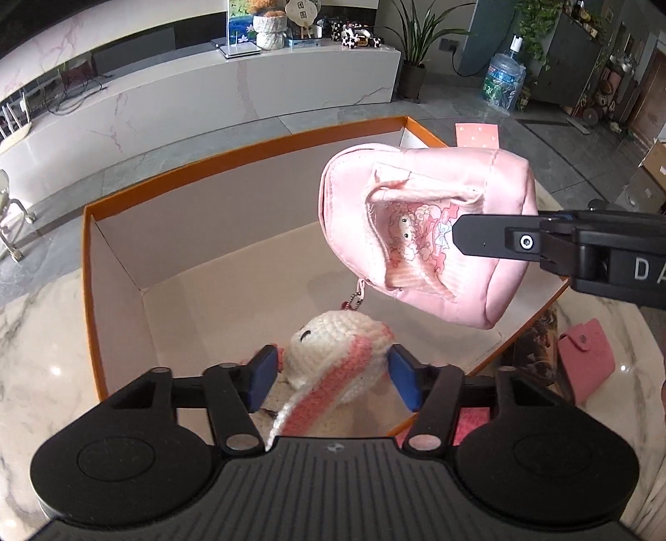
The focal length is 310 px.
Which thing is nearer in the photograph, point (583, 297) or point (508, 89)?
point (583, 297)

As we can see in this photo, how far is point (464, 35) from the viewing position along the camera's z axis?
1463mm

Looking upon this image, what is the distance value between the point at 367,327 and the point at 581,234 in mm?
104

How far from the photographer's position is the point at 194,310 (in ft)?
0.829

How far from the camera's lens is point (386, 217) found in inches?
6.09

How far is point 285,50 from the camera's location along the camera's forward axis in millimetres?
1016

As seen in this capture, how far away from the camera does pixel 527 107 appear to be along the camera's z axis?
1886mm

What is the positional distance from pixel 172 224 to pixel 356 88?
1.374 m

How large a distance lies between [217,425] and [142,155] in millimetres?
1318

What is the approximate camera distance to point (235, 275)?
10.86 inches

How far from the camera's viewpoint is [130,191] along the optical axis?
175 mm

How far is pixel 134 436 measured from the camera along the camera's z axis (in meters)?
0.053

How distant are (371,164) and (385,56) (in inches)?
56.58

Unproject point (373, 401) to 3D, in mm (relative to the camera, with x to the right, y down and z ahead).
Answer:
(30, 94, 224)

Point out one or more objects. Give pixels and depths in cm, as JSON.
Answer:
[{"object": "pink snap wallet", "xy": [583, 358], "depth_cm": 23.9}, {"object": "pouch", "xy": [421, 233], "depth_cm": 14.9}, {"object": "dark printed booklet", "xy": [537, 346], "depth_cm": 24.1}, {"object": "open box", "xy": [250, 154], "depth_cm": 21.4}, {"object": "pink dotted card", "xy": [477, 135], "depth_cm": 13.0}]

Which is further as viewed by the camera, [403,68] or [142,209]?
[403,68]

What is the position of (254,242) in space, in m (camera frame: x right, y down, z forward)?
(-0.078, -0.035, 0.295)

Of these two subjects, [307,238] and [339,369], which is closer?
[339,369]
